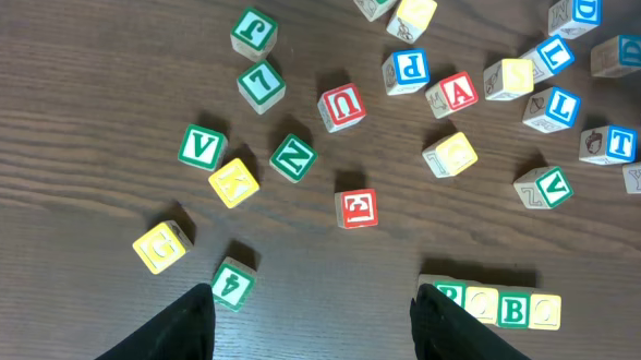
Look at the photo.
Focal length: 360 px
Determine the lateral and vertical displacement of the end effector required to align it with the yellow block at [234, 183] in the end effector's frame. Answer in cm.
In gripper coordinates, pointing the fingers straight at the yellow block at [234, 183] calls for a shift of 6.1 cm left and 5.6 cm down.

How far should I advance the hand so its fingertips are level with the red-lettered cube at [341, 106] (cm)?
Approx. 22.5 cm.

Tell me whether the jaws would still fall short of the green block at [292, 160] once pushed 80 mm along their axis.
yes

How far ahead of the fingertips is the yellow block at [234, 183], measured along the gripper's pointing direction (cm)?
Approximately 18.2 cm.

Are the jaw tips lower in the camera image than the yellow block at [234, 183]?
Yes.

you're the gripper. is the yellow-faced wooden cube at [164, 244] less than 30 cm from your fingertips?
yes

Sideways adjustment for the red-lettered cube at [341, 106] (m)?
My estimate is 0.026 m right.

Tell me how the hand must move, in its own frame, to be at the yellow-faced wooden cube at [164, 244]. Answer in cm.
It's 11.4 cm left, 9.4 cm down and 15.2 cm forward in the gripper's frame.

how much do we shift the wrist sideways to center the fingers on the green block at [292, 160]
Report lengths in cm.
Roughly 1.5 cm left.

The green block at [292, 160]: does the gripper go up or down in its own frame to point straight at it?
For pointing at the green block at [292, 160], the required vertical shift in the tool frame is down.

